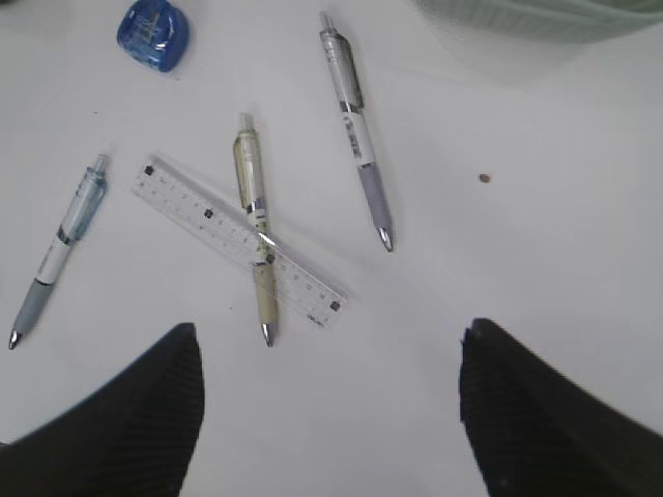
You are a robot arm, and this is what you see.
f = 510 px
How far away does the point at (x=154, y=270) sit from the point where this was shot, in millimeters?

Close to 344 millimeters.

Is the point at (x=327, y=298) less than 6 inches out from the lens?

no

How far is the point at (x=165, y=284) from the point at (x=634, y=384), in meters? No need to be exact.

It's about 0.30 meters.

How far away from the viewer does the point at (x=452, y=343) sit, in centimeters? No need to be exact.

Its depth is about 32 centimeters.

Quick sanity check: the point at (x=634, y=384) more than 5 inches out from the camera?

yes

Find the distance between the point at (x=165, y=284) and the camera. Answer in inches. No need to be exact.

The point at (x=165, y=284) sits about 14 inches away.

